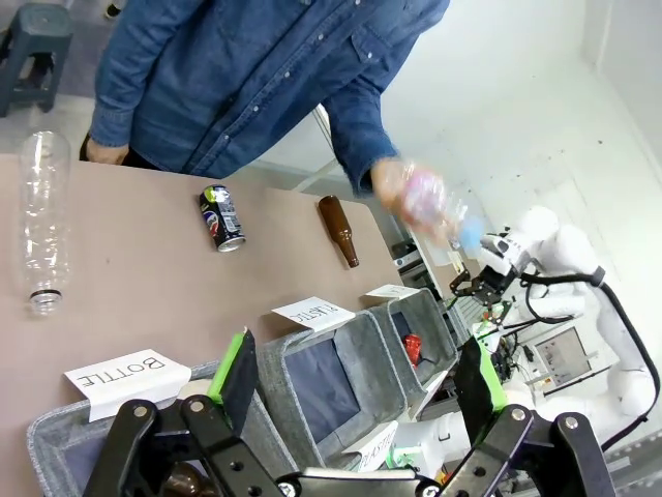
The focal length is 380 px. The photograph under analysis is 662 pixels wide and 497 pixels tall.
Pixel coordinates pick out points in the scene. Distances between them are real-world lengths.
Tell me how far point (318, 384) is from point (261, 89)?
0.532 meters

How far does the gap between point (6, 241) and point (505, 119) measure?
3.895 m

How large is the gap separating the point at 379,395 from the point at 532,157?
3288 mm

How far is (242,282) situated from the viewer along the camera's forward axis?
0.653 m

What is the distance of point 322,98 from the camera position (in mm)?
694

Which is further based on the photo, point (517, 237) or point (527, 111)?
point (527, 111)

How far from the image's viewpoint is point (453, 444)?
878mm

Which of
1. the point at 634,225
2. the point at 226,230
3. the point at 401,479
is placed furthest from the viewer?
the point at 634,225

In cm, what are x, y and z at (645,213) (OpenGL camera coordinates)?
(284.5, 36.4, -253.3)

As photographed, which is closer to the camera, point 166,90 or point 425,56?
point 166,90

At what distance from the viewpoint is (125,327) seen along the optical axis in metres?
0.444

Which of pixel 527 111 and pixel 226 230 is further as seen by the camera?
pixel 527 111

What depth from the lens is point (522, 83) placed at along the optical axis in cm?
312.4

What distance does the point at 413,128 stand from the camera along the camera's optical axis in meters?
3.314

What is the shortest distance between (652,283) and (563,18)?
2425mm

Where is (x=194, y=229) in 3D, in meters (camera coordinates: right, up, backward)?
(-0.235, 0.043, -0.619)

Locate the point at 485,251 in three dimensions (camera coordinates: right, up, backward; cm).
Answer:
(34.0, 0.7, -78.1)

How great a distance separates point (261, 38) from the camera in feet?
1.656

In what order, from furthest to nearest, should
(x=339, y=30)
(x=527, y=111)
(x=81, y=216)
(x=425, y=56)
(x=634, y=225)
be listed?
(x=527, y=111)
(x=634, y=225)
(x=425, y=56)
(x=339, y=30)
(x=81, y=216)

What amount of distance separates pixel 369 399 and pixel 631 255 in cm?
325.4

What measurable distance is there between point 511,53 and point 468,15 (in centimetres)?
82.9

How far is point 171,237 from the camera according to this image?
0.570 m

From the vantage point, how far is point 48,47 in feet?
3.335
